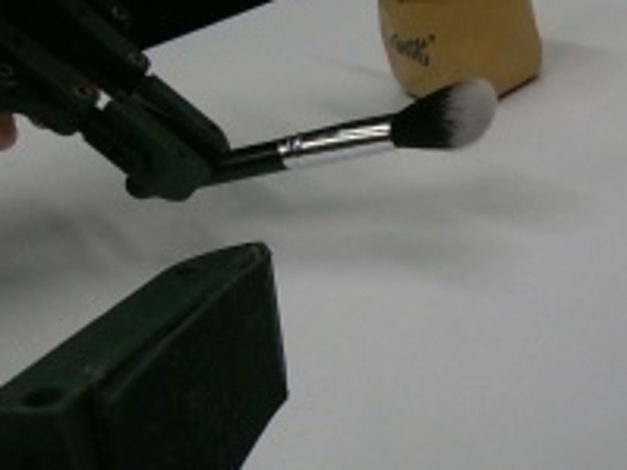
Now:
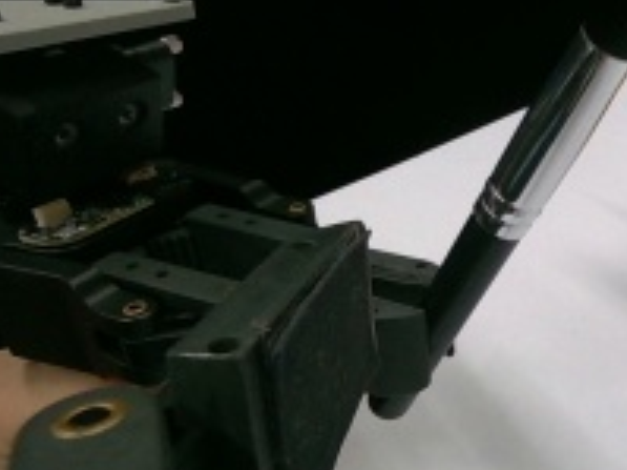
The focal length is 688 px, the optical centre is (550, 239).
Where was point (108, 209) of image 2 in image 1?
moved
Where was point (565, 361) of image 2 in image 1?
hidden
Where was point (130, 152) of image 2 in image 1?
moved
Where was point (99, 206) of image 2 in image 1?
moved
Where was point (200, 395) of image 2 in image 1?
on the gripper
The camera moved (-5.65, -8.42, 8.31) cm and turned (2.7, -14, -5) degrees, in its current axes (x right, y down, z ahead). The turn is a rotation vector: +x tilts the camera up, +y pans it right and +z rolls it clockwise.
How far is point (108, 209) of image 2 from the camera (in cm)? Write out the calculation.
Match in image 1: it moved, so can't triangulate
Depth ≈ 18.6 cm
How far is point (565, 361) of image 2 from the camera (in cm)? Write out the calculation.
Match in image 1: hidden, so can't triangulate
Depth ≈ 28.4 cm
